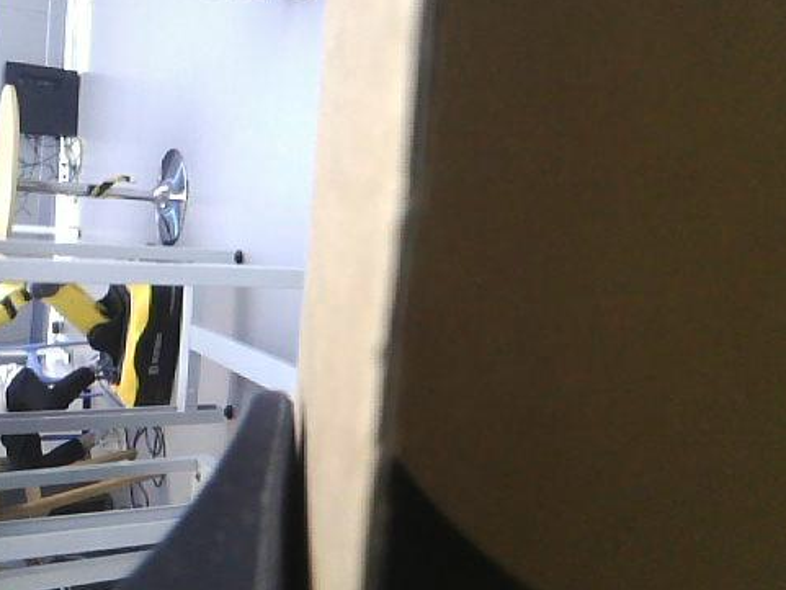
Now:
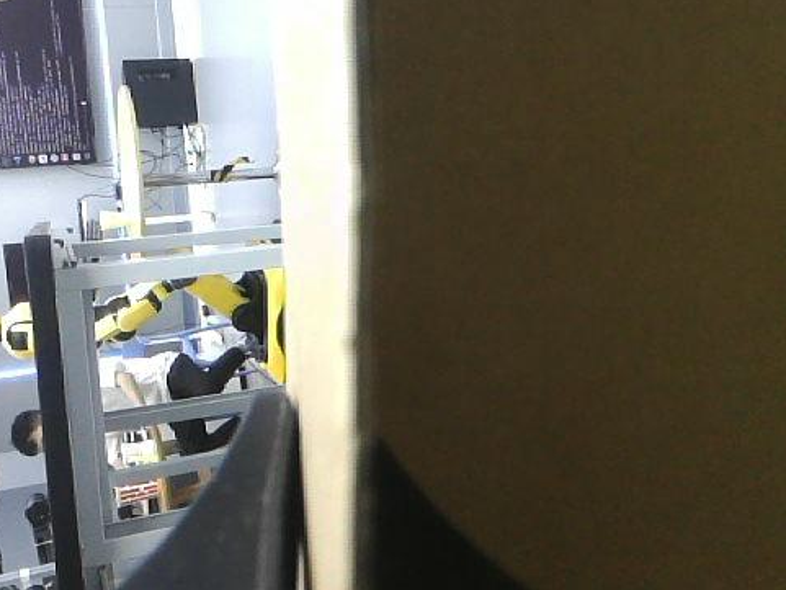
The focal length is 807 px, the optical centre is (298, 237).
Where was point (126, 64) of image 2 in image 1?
[10, 66]
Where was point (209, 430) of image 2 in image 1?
[45, 450]
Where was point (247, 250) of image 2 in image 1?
[121, 264]
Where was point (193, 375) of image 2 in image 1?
[36, 390]
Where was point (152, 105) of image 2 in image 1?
[32, 111]
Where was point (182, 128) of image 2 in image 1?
[59, 139]
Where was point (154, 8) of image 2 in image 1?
[47, 15]
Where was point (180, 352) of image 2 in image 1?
[25, 365]
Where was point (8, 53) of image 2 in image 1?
out of view
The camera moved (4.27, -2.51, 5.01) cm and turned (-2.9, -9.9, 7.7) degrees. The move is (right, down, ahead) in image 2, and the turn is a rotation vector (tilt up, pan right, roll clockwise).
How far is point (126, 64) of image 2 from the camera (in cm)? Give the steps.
Match in image 1: (10, 66)
Lens distortion: small
Corrected for the turn = (10, 66) rotated by (2.9, 9.9, -7.7) degrees = (135, 62)
Shift in x = 135 - 126 = 9 px, too small to triangulate
Estimated depth ≈ 441.9 cm
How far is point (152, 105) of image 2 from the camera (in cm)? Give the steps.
Match in image 1: (32, 111)
Lens distortion: small
Corrected for the turn = (32, 111) rotated by (2.9, 9.9, -7.7) degrees = (161, 102)
Shift in x = 161 - 152 = 9 px, too small to triangulate
Estimated depth ≈ 448.7 cm
